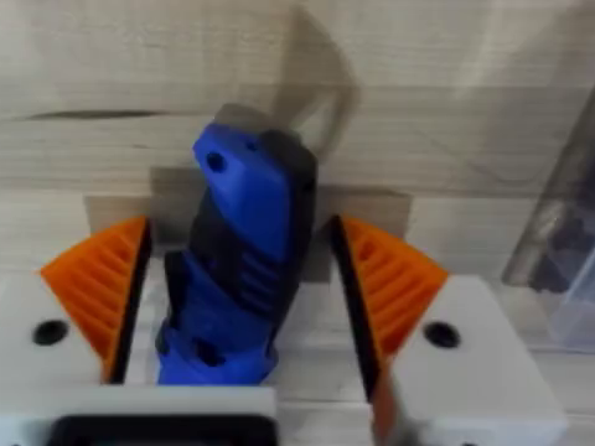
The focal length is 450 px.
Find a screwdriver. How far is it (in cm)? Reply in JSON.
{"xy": [236, 268], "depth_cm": 16.8}
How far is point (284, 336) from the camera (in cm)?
23.6
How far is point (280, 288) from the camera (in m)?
0.173
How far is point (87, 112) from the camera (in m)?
0.178
